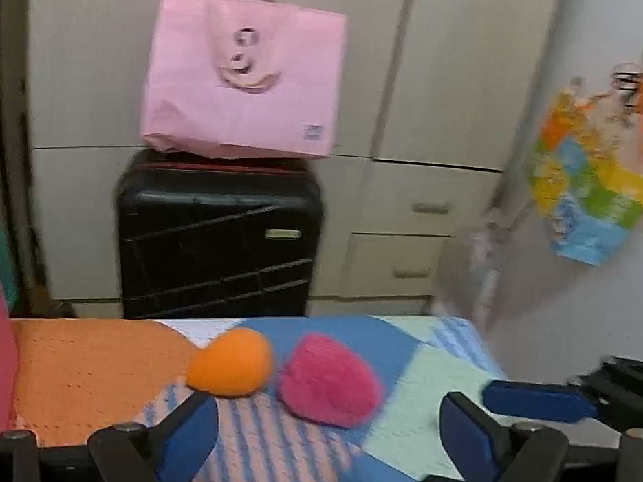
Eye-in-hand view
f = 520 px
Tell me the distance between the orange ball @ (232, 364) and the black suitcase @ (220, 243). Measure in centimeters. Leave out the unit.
55.4
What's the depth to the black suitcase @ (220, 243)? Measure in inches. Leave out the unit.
32.3
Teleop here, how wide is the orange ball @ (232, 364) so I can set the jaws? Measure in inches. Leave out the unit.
2.0
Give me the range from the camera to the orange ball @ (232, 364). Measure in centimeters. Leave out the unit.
29.1
